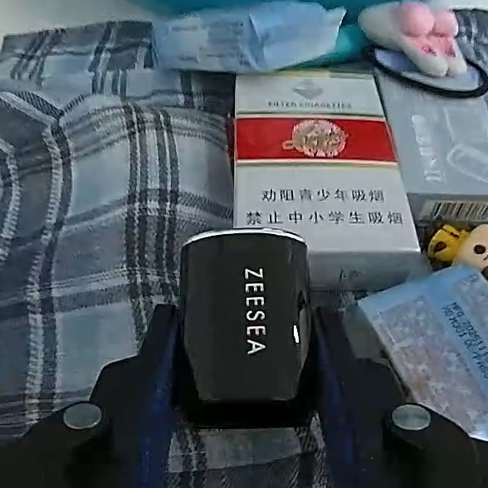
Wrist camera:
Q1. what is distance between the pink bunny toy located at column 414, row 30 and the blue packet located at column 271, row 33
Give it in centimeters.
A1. roughly 7.0 cm

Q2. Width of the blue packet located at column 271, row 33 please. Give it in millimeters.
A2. roughly 23 mm

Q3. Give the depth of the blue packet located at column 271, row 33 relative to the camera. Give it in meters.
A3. roughly 0.171 m

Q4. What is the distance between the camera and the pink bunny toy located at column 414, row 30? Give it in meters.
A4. roughly 0.201 m

